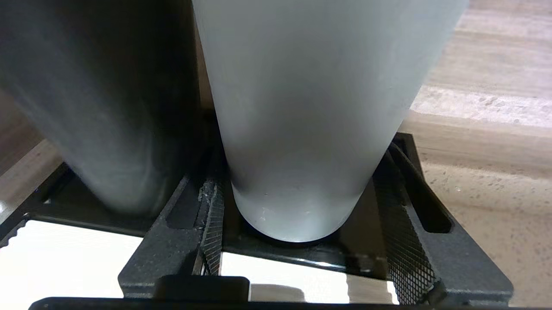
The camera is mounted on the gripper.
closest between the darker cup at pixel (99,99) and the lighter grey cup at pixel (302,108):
The lighter grey cup.
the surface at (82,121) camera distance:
9.3 centimetres.
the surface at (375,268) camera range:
12.7 centimetres.
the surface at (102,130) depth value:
9.7 centimetres.
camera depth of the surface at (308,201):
10.0 centimetres.
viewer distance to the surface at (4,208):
17.3 centimetres.
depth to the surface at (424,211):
9.3 centimetres.
